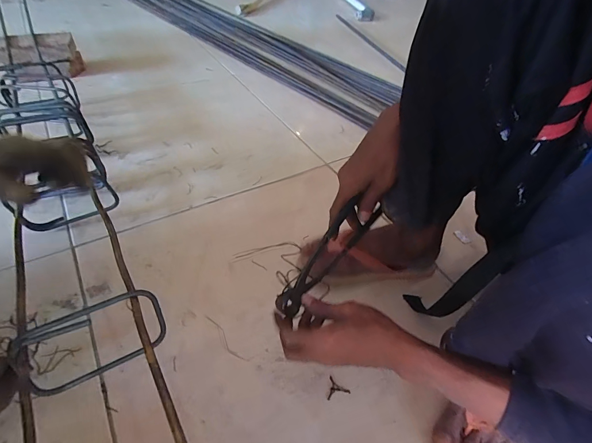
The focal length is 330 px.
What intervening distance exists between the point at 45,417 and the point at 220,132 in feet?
1.940

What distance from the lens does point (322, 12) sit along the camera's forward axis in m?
1.439

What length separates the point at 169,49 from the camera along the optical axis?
3.179 ft

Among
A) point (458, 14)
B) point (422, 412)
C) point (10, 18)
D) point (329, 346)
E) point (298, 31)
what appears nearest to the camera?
point (458, 14)

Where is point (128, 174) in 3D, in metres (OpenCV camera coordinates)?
(-0.319, -0.089, 0.628)

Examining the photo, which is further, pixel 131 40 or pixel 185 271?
pixel 131 40

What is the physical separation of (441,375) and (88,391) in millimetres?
388

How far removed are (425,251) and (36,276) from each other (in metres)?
0.561

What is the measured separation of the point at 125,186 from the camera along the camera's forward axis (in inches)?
23.92

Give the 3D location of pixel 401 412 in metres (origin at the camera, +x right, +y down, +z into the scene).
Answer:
(0.127, 0.230, 0.396)

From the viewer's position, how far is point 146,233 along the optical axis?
542mm

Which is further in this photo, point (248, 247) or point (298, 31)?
point (298, 31)

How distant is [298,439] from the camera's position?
1.211 ft

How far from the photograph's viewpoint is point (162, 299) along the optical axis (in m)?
0.465

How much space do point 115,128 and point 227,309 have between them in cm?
49.5

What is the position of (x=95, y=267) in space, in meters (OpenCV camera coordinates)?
(-0.297, 0.068, 0.488)

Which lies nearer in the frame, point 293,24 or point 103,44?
point 103,44

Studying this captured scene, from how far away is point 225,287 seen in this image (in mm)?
498

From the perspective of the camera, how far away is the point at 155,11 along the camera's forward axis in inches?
44.77

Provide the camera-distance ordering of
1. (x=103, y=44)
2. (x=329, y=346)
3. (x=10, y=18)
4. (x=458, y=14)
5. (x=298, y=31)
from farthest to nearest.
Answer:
(x=298, y=31) → (x=10, y=18) → (x=103, y=44) → (x=329, y=346) → (x=458, y=14)

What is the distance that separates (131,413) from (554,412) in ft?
1.369

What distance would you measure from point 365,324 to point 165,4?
1323mm

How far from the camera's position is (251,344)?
0.438 meters
